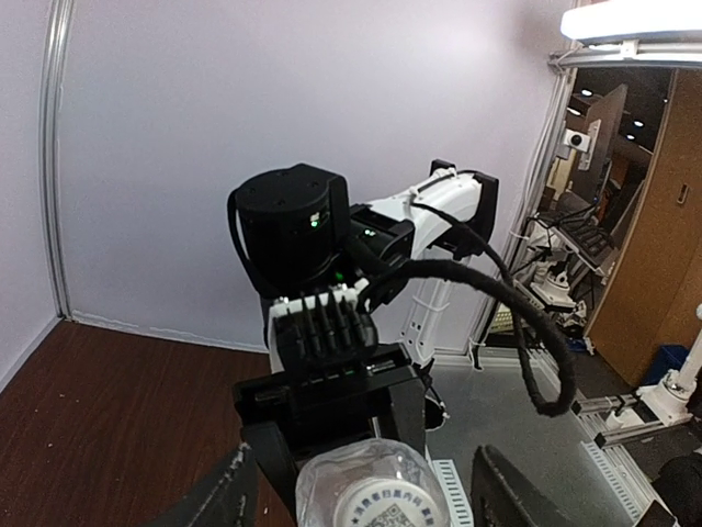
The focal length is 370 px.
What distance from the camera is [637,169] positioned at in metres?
2.667

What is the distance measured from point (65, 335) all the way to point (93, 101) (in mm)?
486

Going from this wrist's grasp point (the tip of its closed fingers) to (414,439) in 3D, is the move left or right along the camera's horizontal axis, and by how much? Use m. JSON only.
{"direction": "right", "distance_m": 0.025}

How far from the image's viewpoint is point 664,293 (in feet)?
6.462

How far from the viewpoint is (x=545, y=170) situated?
2.262 feet

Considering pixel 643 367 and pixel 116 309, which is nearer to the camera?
pixel 116 309

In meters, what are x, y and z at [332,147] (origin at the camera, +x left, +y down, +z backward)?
(0.051, -0.231, -0.644)

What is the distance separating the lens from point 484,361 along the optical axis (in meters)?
0.874

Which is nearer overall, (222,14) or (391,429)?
(391,429)

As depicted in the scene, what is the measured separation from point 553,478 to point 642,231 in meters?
2.569

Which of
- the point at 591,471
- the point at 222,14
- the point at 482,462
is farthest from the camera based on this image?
the point at 591,471

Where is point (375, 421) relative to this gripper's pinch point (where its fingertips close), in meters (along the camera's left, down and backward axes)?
(-0.007, 0.030, -0.105)

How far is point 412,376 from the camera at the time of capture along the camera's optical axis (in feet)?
0.618

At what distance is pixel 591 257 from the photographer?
661 millimetres

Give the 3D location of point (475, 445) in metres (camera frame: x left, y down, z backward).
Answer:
(-0.213, 0.316, -0.615)

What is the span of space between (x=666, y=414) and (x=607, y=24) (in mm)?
911

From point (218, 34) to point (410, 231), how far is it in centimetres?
53.3

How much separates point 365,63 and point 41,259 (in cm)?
77.9

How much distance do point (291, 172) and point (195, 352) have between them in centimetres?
59.1

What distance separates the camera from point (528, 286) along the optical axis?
1345 mm

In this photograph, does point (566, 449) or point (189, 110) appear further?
point (566, 449)

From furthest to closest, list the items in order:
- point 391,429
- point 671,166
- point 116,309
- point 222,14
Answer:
1. point 671,166
2. point 116,309
3. point 222,14
4. point 391,429

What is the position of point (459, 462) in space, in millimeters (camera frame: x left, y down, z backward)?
(-171, 326, -571)

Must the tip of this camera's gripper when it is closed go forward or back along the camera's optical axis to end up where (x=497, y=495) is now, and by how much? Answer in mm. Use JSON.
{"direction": "back", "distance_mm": 31}

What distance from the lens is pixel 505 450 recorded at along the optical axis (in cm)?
60.8

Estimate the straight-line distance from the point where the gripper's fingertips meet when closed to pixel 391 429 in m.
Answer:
0.090

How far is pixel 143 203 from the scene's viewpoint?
2.080 feet
